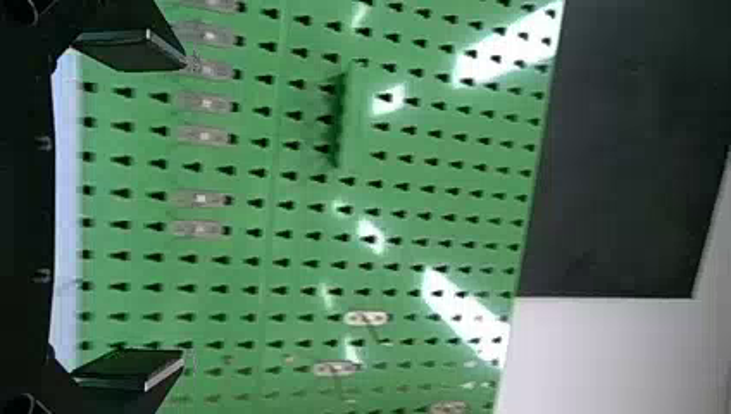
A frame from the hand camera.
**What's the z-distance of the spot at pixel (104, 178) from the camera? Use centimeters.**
It's about 55.6 centimeters away.

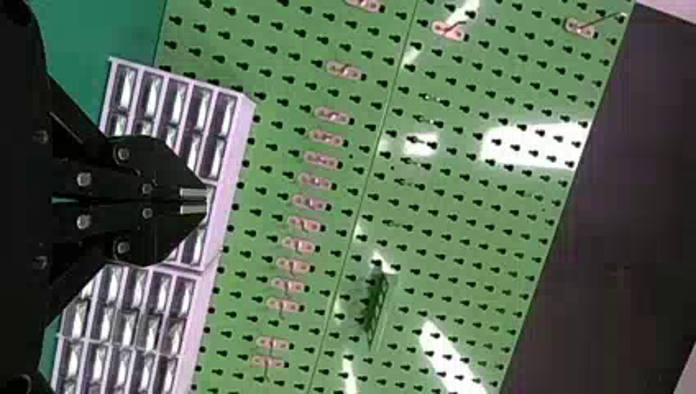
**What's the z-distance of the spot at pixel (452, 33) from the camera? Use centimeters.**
It's about 78.3 centimeters away.

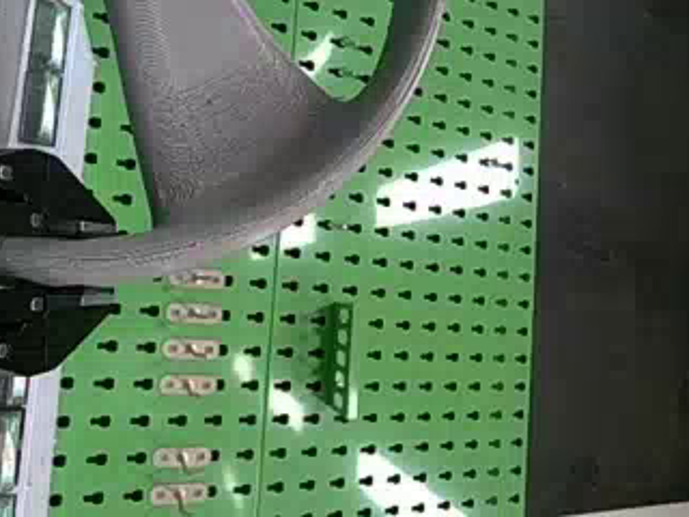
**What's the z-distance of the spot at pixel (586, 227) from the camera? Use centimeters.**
It's about 105.2 centimeters away.

